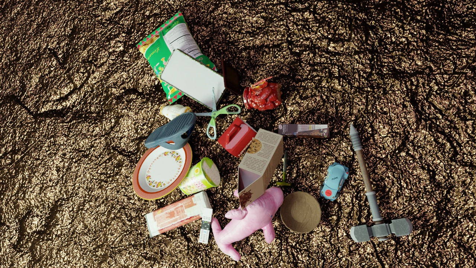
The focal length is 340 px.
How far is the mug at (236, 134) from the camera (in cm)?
102.9
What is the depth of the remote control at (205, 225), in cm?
105.3
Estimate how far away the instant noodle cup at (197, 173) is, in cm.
106.8
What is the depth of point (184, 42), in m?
1.107
